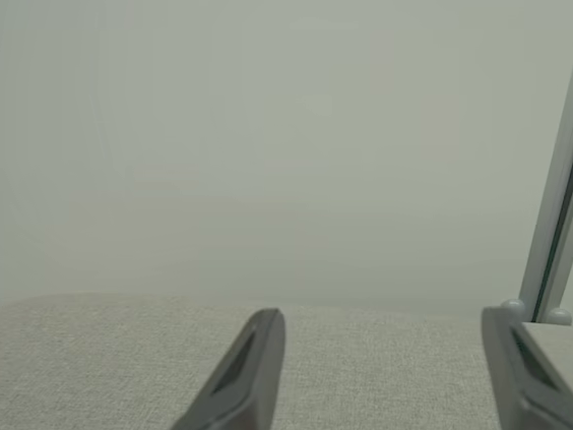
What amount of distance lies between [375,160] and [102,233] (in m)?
0.43

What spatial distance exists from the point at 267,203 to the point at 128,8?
29.5cm

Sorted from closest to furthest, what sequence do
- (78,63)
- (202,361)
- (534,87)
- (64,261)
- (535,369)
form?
(535,369) < (202,361) < (534,87) < (78,63) < (64,261)

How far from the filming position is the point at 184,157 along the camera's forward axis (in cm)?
75.5

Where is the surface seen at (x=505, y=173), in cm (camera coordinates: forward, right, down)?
(65.6, 30.1, -6.2)

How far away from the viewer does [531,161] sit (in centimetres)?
64.3

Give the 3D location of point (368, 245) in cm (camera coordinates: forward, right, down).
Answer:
(73.3, 12.1, 4.4)

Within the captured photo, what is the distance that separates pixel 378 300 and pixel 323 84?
0.32m

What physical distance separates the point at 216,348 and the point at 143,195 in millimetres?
460

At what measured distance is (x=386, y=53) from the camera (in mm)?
651

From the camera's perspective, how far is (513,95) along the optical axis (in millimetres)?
627

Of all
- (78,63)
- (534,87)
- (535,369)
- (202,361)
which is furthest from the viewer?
(78,63)

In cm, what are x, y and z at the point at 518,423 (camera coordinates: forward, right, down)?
(7.1, 3.7, 3.3)

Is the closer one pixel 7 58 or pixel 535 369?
pixel 535 369

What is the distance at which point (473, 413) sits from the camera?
0.917ft

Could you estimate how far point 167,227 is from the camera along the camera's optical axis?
79.5 centimetres

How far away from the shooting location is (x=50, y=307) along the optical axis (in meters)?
0.46

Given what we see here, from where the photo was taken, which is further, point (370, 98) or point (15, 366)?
point (370, 98)

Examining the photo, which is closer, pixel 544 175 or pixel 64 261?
pixel 544 175

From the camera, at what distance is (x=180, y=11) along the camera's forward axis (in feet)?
2.28

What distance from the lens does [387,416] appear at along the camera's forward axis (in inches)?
11.13

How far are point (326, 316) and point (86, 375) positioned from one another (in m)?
0.18

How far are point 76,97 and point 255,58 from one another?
0.833ft
